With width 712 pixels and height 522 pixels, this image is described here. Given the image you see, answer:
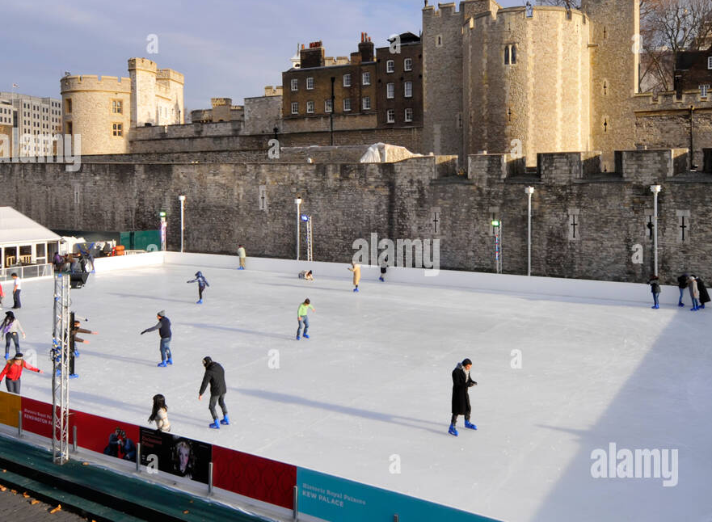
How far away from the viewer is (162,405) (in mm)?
9308

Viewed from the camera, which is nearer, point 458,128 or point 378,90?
point 458,128

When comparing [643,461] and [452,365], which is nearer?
[643,461]

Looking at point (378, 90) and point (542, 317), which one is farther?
point (378, 90)

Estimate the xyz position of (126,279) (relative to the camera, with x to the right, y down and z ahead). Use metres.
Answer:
(-8.17, 0.67, 25.94)

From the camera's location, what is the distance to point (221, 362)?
13727mm

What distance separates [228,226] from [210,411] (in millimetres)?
23582

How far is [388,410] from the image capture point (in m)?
10.7

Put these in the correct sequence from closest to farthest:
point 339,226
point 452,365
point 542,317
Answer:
point 452,365 → point 542,317 → point 339,226

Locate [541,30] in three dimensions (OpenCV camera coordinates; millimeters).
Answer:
(8003, -9946, 30810)

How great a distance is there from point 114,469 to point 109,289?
15021 millimetres

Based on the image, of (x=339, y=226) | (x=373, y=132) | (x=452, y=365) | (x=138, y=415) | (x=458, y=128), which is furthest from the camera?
(x=373, y=132)

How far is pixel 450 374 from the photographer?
1292 centimetres

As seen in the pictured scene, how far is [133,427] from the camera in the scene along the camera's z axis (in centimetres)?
906

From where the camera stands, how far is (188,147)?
4754 centimetres

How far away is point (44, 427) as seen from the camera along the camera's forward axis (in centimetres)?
991

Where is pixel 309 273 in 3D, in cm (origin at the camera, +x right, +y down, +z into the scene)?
(-160, 44, 2474)

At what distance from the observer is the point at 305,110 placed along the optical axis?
4912 centimetres

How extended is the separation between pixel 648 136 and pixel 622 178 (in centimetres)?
978

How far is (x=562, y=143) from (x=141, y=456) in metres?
26.8

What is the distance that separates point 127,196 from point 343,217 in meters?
12.9

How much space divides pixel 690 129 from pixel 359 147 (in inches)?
627

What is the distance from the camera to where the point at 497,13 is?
31264 mm
